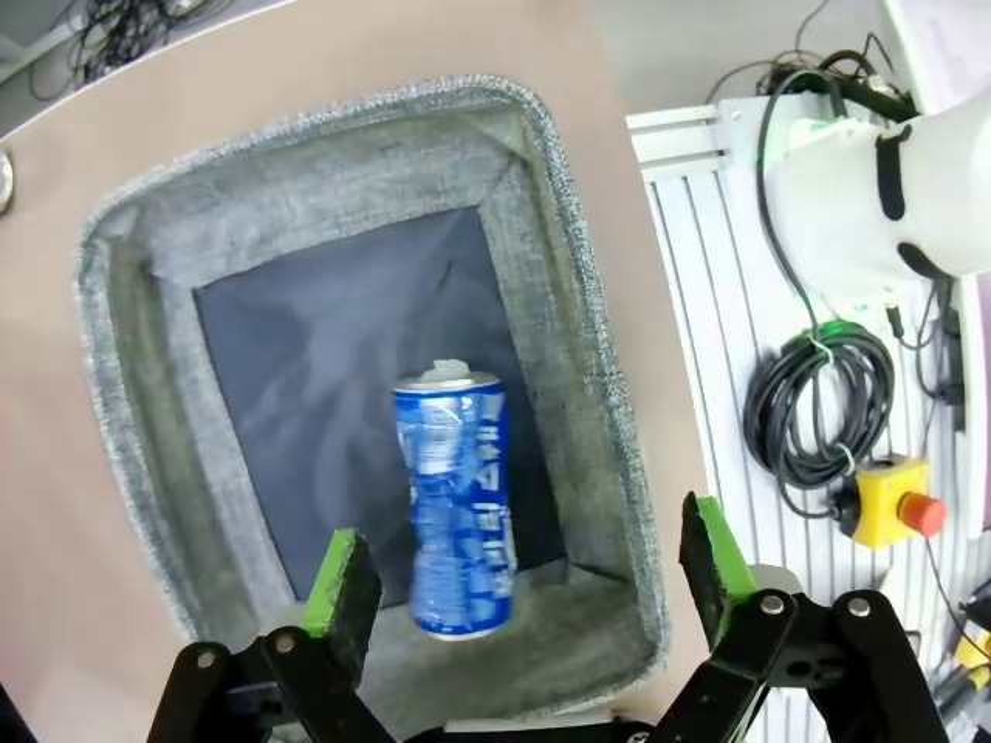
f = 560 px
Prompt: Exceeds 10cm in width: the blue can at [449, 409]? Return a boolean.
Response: false

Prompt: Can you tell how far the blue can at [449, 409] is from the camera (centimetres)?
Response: 24.5

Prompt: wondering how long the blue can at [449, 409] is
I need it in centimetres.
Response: 13.6

